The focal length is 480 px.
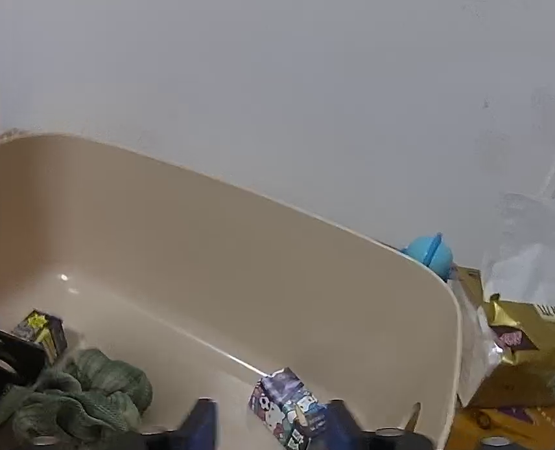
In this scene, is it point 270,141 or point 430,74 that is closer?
point 430,74

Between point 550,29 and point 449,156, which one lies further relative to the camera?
point 449,156

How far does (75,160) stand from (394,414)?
0.260m

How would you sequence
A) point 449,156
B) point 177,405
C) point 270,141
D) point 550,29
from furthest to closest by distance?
point 270,141 → point 449,156 → point 550,29 → point 177,405

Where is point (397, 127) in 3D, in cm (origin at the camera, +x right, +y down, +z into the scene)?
(11.9, -10.0, 46.9)

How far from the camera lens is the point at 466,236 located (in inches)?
19.05

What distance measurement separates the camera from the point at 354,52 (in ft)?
1.491

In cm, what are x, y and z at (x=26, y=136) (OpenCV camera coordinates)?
(-17.0, -6.5, 29.6)

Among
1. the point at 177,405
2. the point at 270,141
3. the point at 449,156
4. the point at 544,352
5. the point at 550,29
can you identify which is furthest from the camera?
the point at 270,141

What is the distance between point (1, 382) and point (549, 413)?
1.253ft

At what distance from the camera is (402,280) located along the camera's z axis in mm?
245

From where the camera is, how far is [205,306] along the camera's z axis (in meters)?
0.311

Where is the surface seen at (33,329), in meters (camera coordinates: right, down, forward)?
(-0.152, 0.060, 0.269)

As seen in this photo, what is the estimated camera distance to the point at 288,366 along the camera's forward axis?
297 mm

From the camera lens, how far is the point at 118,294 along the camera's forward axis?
337 mm

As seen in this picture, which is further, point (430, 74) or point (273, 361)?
point (430, 74)

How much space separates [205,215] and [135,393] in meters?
0.112

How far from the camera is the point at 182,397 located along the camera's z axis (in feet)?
0.912

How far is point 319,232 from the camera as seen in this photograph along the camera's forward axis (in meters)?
0.261

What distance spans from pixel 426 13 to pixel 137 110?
0.342 meters

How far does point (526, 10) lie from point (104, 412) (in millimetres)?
468

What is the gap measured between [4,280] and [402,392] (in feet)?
0.917

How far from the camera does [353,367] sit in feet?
0.895
